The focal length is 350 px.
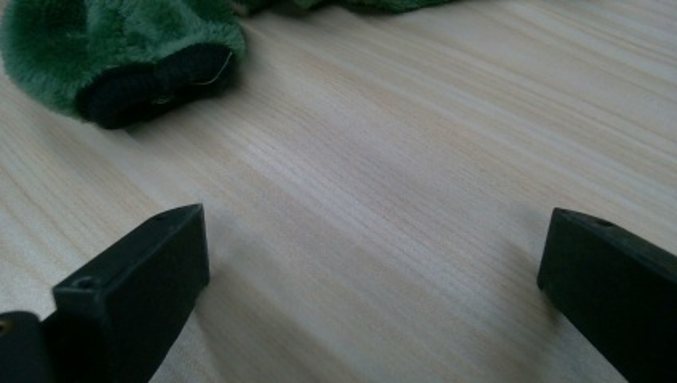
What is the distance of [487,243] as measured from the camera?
4.04 inches

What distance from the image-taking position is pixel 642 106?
0.126 metres

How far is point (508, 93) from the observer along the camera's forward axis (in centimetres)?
12.9

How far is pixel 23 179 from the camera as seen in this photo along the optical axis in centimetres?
11.3

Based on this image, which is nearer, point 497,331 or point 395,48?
point 497,331

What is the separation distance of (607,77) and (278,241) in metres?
0.138

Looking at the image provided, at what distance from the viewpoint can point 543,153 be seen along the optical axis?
117 mm

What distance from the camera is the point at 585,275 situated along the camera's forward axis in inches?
2.80

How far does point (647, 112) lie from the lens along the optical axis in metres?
0.125

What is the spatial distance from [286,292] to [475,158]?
0.074 m

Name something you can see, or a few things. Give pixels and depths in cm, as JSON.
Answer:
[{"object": "garment", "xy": [120, 39], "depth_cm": 11.2}]

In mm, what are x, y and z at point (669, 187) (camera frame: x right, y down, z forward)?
(107, -1, 111)

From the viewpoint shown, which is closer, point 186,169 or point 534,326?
point 534,326

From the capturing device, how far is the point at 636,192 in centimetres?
11.0

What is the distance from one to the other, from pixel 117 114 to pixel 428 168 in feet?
0.339

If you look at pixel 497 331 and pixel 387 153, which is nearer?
pixel 497 331

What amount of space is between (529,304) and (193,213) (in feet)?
0.294

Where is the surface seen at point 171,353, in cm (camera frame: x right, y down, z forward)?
(-4.3, 4.2, 8.9)
